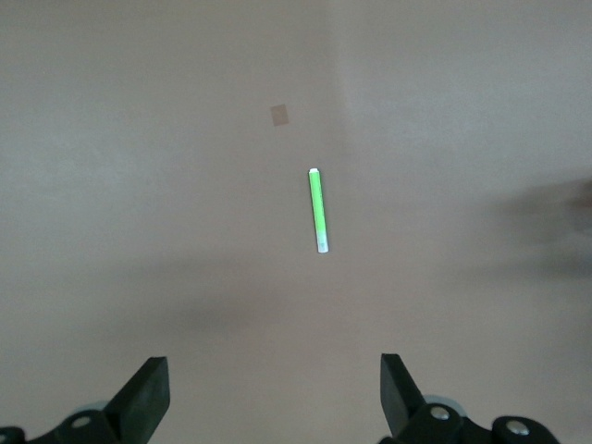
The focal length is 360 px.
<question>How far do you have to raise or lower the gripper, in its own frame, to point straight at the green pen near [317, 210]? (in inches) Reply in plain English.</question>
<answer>The gripper's vertical error to the green pen near [317, 210], expressed in its own frame, is 2.0 in up.</answer>
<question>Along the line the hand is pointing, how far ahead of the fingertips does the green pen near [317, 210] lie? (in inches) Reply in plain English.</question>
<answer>Counting only the direction the gripper points, the green pen near [317, 210] is ahead of the jaw tips by 16.1 in.</answer>
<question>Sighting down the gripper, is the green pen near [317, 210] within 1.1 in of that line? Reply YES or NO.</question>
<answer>NO</answer>
